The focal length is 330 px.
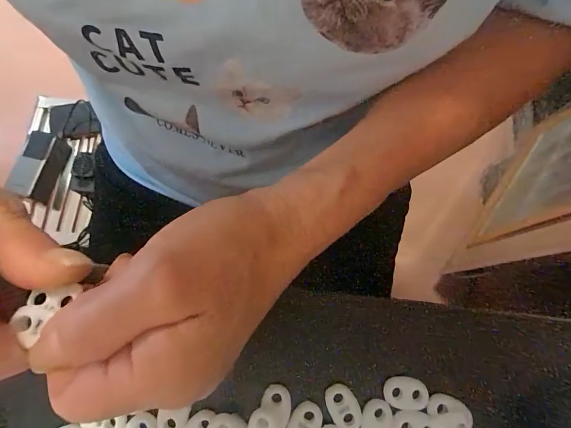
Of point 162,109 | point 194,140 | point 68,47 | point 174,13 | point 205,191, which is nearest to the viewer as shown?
point 174,13

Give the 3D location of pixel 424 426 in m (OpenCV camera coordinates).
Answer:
(0.069, 0.106, 0.164)

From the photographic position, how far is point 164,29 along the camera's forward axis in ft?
0.526

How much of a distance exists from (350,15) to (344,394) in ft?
0.586

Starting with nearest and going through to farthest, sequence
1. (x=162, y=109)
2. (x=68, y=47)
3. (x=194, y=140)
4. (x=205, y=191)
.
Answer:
(x=68, y=47) → (x=162, y=109) → (x=194, y=140) → (x=205, y=191)

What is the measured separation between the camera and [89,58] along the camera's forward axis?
0.195 metres

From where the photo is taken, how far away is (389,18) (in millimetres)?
141

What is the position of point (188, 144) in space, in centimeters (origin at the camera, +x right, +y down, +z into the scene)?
(-7.8, -5.6, 26.6)

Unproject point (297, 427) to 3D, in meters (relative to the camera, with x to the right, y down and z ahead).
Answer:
(0.006, 0.105, 0.163)

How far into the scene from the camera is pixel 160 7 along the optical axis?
0.499 ft

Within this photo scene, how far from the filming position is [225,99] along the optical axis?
203mm

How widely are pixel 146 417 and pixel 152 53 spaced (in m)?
0.186

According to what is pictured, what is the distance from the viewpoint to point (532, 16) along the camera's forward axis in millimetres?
169

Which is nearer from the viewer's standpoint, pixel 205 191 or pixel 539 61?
pixel 539 61

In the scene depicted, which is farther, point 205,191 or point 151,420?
point 205,191

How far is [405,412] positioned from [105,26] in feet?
0.799

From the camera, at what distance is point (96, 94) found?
0.276m

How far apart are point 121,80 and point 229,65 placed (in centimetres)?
8.0

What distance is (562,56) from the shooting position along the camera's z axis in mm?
164

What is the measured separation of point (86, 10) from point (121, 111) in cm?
12.1

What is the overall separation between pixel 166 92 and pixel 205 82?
0.033 m

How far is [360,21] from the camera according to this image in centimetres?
14.3

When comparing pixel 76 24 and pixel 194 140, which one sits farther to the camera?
pixel 194 140
